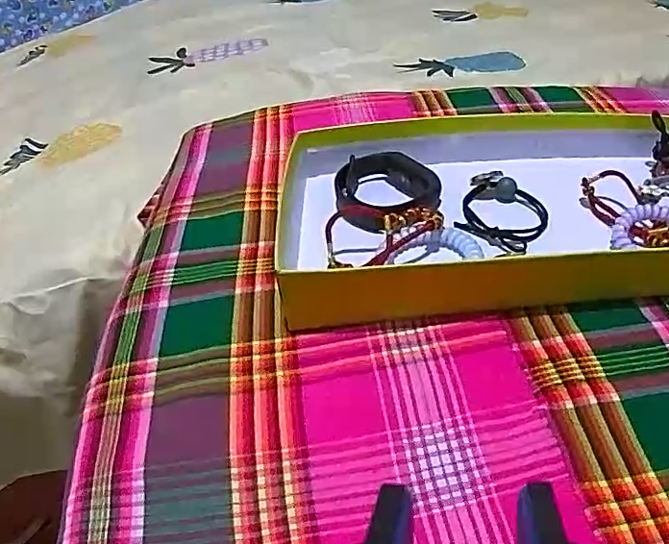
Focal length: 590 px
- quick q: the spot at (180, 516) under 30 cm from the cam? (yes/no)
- yes
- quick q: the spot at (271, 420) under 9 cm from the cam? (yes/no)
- no
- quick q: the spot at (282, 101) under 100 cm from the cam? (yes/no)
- yes
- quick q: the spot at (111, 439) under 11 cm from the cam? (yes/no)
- no
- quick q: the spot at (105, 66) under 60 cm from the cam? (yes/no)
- no
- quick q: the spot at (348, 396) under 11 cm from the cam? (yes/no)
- no
